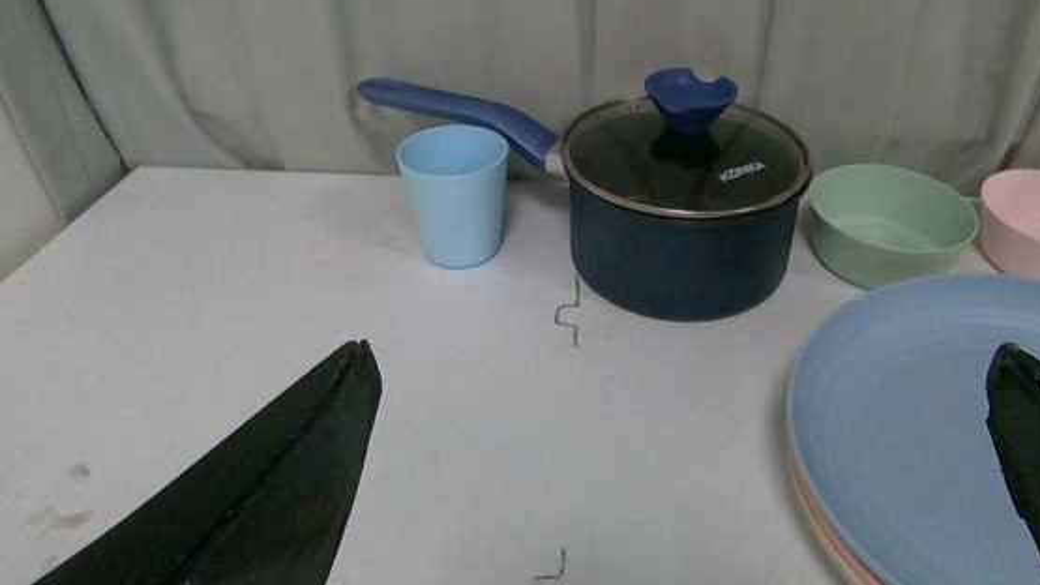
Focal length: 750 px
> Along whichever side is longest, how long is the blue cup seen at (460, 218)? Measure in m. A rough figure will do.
0.10 m
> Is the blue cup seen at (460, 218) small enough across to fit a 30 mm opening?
Nope
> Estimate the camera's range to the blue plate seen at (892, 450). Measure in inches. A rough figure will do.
16 in
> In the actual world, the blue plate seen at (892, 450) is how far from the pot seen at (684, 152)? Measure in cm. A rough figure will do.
22 cm
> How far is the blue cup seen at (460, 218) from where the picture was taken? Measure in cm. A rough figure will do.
51 cm
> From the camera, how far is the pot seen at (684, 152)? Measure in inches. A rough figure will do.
20 in
